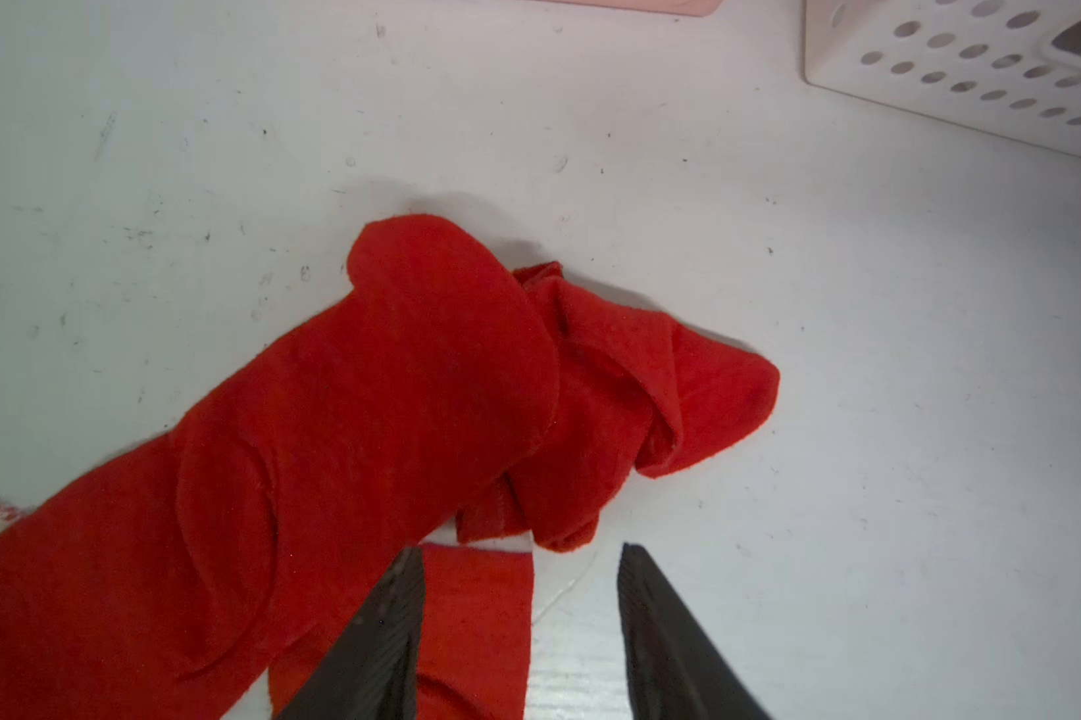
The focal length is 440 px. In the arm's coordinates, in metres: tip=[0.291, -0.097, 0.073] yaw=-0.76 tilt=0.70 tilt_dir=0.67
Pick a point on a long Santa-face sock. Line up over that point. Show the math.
Long Santa-face sock: pixel (134, 600)
Spot straight below the gripper: (506, 523)
Offset right in the image ≈ -0.109 m
Offset up in the image ≈ -0.018 m
Image right, in the arm's axes = (cos(yaw), sin(yaw)) = (cos(-0.76), sin(-0.76)) = (0.725, -0.689)
Image up, in the arm's axes = (-sin(yaw), cos(yaw)) = (0.689, 0.725)
Move = offset right * image right + offset up * image up = -0.109 * (0.725, -0.689) + (-0.018) * (0.689, 0.725) = (-0.091, 0.062) m
New position = tip + move = (0.291, -0.097) + (-0.091, 0.062) = (0.200, -0.035) m
Distance to move = sqrt((-0.091)^2 + 0.062^2) = 0.110 m
Lined up before the move (within 0.02 m)? 0.110 >= 0.02, so no
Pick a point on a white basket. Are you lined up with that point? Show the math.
White basket: pixel (937, 17)
Spot straight below the gripper: (506, 523)
Offset right in the image ≈ 0.154 m
Offset up in the image ≈ 0.166 m
Image right, in the arm's axes = (cos(yaw), sin(yaw)) = (cos(-0.76), sin(-0.76)) = (0.725, -0.689)
Image up, in the arm's axes = (-sin(yaw), cos(yaw)) = (0.689, 0.725)
Move = offset right * image right + offset up * image up = 0.154 * (0.725, -0.689) + 0.166 * (0.689, 0.725) = (0.226, 0.014) m
New position = tip + move = (0.291, -0.097) + (0.226, 0.014) = (0.517, -0.083) m
Distance to move = sqrt(0.226^2 + 0.014^2) = 0.226 m
Lined up (within 0.02 m)? 0.226 >= 0.02, so no
